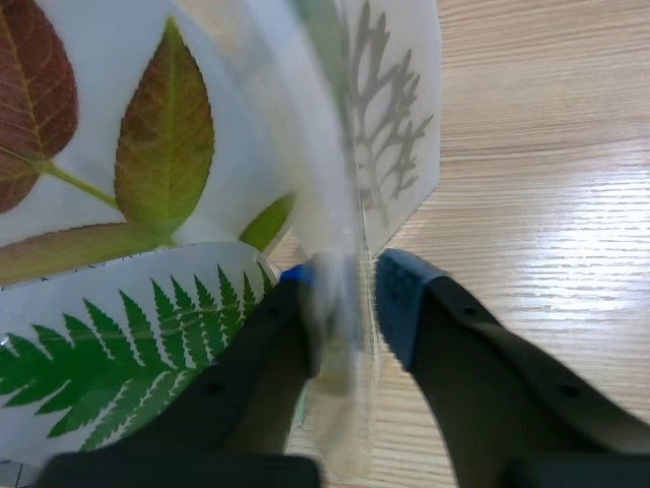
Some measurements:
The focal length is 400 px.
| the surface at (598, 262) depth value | 19.1 cm |
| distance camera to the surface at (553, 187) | 21.3 cm |
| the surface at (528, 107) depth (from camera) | 23.8 cm |
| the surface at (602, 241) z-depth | 19.5 cm |
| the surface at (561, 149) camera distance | 22.1 cm |
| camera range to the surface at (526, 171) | 22.0 cm |
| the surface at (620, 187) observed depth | 20.4 cm |
